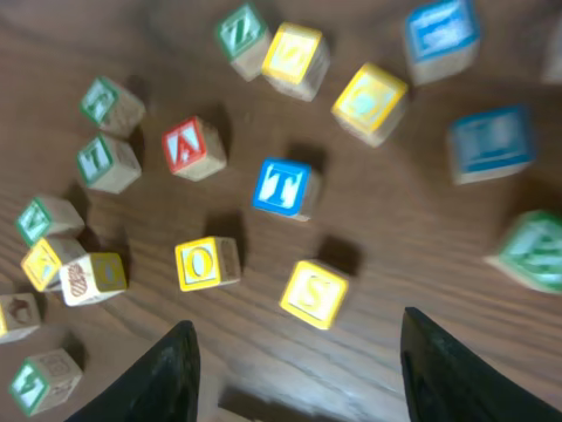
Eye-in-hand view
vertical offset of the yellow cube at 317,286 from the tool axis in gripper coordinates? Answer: Shift 57 mm down.
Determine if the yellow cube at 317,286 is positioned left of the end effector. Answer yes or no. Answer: no
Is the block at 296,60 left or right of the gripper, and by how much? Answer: Something like 4 mm to the right.
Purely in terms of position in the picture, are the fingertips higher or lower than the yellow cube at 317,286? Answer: The fingertips are lower in the picture.
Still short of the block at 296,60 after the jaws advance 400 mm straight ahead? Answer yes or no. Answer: no
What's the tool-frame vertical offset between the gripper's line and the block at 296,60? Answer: It's 57 mm up.
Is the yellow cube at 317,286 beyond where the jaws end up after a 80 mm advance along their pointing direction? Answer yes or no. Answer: yes
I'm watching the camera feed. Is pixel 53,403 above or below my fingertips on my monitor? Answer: Pixel 53,403 appears below the fingertips in the image.
